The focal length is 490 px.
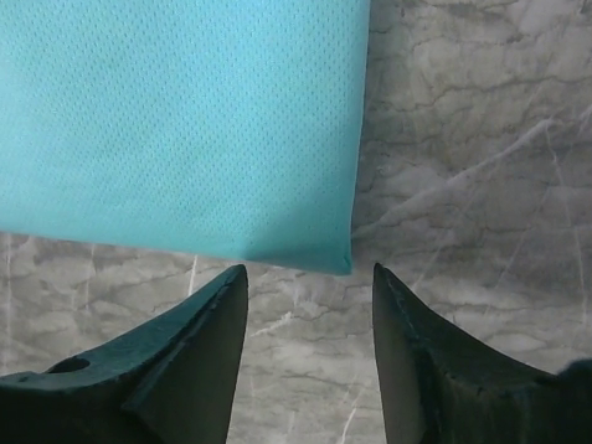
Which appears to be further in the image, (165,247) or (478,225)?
(165,247)

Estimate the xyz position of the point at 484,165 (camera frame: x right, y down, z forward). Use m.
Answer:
(0.054, -0.016, 0.136)

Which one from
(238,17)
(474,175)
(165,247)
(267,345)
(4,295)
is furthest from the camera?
(4,295)

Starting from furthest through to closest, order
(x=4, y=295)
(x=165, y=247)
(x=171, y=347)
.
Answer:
(x=4, y=295)
(x=165, y=247)
(x=171, y=347)

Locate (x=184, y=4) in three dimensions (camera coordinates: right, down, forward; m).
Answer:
(-0.027, -0.053, 0.120)

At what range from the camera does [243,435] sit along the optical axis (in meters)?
0.218

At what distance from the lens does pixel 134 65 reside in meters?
0.129

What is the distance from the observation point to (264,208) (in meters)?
0.144

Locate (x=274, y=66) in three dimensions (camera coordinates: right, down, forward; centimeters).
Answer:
(-0.5, -3.9, 12.2)

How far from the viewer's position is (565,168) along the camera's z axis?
130 mm

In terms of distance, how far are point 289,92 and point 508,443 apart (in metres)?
0.099

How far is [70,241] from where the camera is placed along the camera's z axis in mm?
176

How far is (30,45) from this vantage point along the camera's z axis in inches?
5.22

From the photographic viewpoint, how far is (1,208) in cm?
16.6

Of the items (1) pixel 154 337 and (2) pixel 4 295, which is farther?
(2) pixel 4 295

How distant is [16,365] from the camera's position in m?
0.236

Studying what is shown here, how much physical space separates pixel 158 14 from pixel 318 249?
0.078 meters

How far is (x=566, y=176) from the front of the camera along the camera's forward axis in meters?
0.131

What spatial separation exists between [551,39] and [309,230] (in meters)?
0.082

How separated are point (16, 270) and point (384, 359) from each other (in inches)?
6.42

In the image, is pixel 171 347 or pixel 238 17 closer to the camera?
pixel 171 347

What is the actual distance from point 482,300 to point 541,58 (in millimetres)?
77
